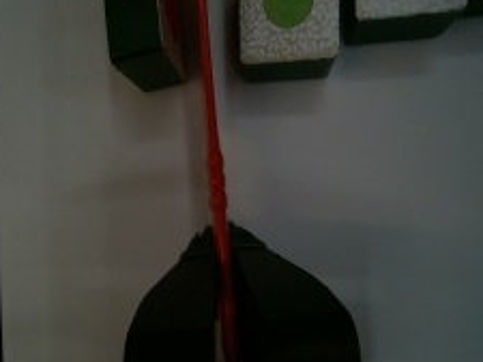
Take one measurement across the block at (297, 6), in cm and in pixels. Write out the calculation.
Actual size ≈ 3.4 cm
Endpoints: (239, 6), (338, 6)
Size in pixels = 338 − 239 = 99 px
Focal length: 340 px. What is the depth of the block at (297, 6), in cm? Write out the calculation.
Distance = focal length × actual size ÷ size in pixels = 340 × 3.4 ÷ 99 = 11.7 cm
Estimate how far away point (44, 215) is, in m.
0.17
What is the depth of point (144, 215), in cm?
15.7
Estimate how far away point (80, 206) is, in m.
0.16
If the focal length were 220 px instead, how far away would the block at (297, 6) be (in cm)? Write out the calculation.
Distance = focal length × actual size ÷ size in pixels = 220 × 3.4 ÷ 99 = 7.6 cm
